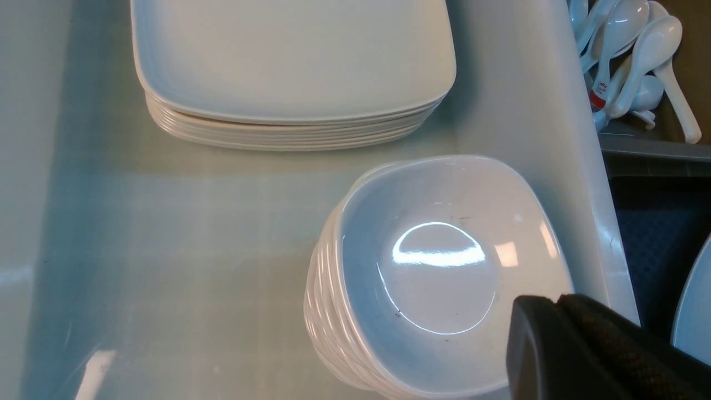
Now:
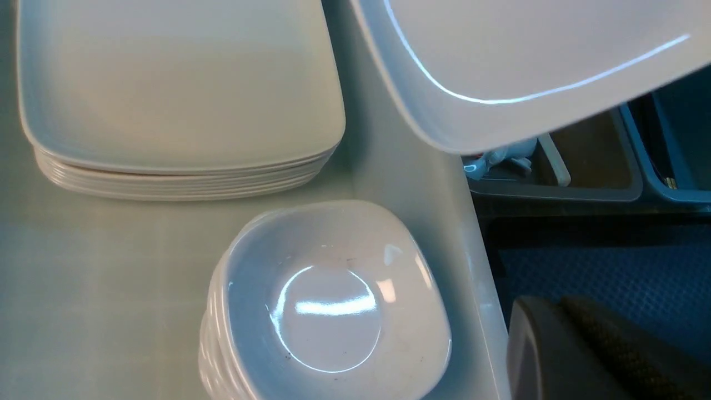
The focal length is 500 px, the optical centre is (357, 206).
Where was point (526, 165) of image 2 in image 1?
[650, 119]
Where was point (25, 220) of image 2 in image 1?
[138, 165]
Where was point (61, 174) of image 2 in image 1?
[171, 121]
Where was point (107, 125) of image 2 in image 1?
[215, 72]
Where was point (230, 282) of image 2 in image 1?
[343, 237]
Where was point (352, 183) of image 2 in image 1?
[454, 135]
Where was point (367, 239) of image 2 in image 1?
[485, 198]
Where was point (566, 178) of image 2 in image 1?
[696, 134]
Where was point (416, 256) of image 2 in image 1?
[540, 219]
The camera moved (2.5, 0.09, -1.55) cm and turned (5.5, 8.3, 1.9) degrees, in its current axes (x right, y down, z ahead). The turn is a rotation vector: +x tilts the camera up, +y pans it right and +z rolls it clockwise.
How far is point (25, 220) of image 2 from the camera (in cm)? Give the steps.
Match in image 1: (138, 165)
Lens distortion: small
Corrected for the turn = (138, 165) rotated by (-5.5, -8.3, -1.9) degrees = (45, 221)
Shift in x = 45 − 25 = 20 px
Pixels from centre = 45 − 357 = -312 px
Depth = (focal length × move right − pixels from centre × move ahead) ÷ shift = (500 × 2.5 − (-312) × (-1.55)) ÷ 20 = (1250 − 483.6) ÷ 20 = 766.4 ÷ 20 = 38.3 cm
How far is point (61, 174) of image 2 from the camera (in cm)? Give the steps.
Match in image 1: (171, 121)
Lens distortion: small
Corrected for the turn = (171, 121) rotated by (-5.5, -8.3, -1.9) degrees = (84, 173)
Shift in x = 84 − 61 = 23 px
Pixels from centre = 84 − 357 = -273 px
Depth = (focal length × move right − pixels from centre × move ahead) ÷ shift = (500 × 2.5 − (-273) × (-1.55)) ÷ 23 = (1250 − 423.15) ÷ 23 = 826.85 ÷ 23 = 36.0 cm
